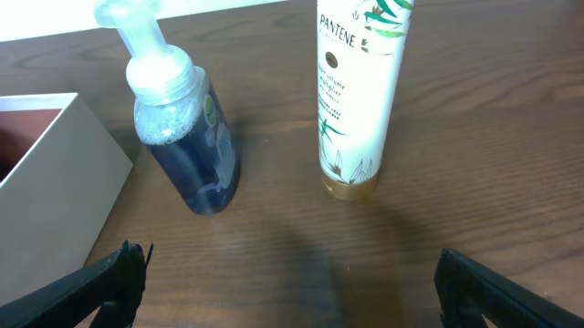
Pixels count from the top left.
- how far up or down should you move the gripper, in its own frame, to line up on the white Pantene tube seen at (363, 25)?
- 0.072 m up
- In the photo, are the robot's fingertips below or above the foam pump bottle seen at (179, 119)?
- Below
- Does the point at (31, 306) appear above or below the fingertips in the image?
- Below
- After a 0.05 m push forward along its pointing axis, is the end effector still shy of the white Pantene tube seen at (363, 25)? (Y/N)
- Y
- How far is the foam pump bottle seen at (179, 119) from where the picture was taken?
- Approximately 0.189 m
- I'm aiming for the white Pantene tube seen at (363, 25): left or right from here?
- Right
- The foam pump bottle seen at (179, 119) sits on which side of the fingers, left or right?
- Left
